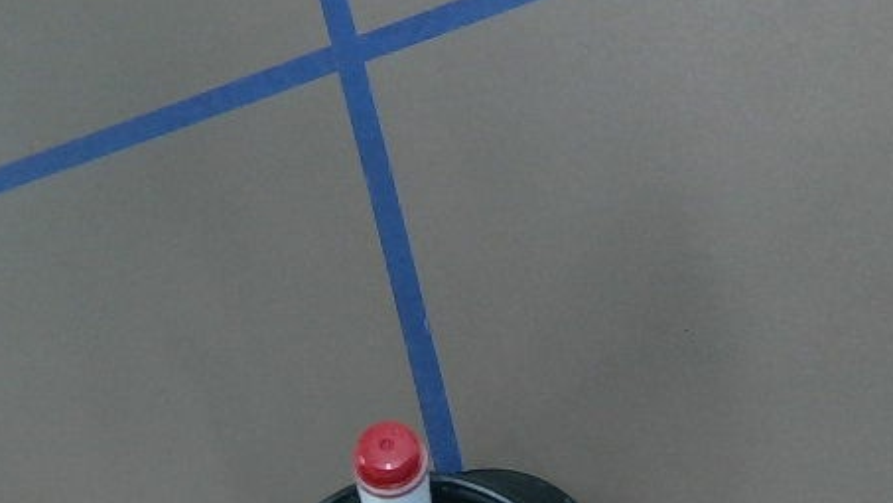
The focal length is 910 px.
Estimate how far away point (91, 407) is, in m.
0.345
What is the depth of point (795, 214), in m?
0.293
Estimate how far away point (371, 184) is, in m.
0.324
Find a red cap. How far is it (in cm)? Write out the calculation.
Position in the image: (389, 460)
Opposite edges: (353, 457), (424, 457)
Size in pixels = 424 − 353 = 71 px
Physical size ≈ 1.5 cm
Depth = focal length × physical size ÷ size in pixels = 910 × 1.5 ÷ 71 = 19.2 cm
